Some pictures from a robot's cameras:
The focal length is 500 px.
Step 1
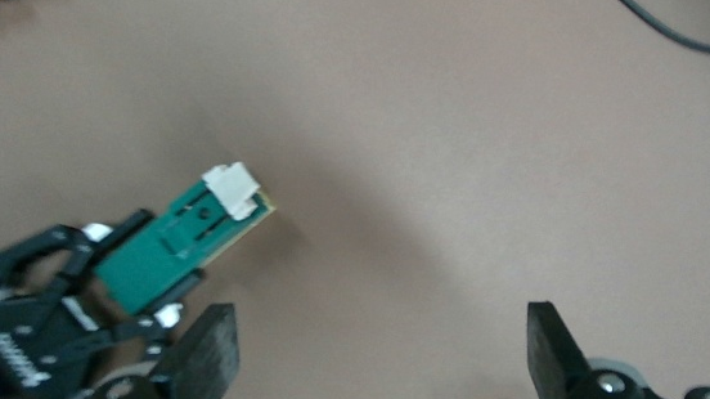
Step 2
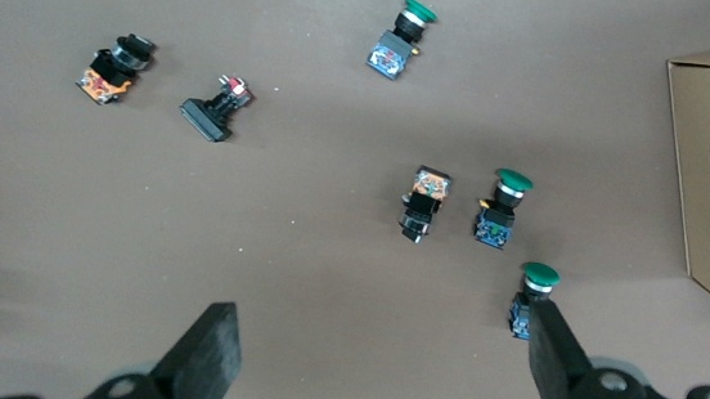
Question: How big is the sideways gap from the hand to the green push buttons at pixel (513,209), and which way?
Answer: right 0.122 m

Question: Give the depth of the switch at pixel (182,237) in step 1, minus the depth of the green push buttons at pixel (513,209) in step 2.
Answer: -0.195 m

